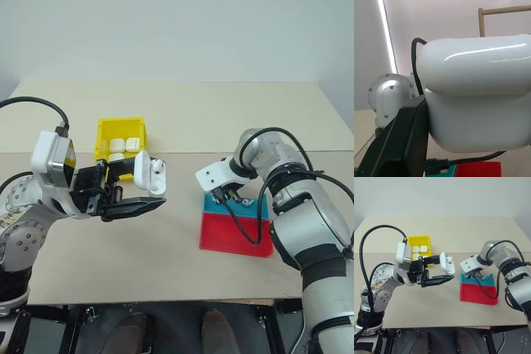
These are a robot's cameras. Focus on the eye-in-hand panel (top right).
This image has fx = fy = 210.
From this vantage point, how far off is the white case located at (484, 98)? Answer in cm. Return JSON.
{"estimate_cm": 8.5}
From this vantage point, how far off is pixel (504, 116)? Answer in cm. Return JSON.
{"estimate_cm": 8.7}
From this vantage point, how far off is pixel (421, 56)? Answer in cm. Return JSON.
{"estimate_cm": 7.9}
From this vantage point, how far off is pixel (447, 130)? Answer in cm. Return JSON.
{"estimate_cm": 9.1}
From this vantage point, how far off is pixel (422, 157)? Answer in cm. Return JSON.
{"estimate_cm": 8.1}
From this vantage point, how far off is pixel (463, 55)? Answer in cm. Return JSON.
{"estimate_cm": 7.4}
